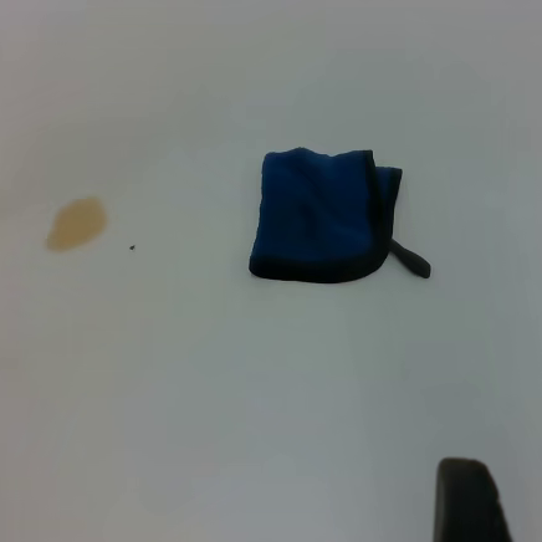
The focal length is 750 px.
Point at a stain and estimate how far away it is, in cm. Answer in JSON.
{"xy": [81, 220], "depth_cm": 61.5}
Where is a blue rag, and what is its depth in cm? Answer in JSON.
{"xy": [327, 210], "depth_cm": 59.1}
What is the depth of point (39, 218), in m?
0.62
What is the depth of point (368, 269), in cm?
56.9
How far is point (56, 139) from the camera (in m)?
0.67
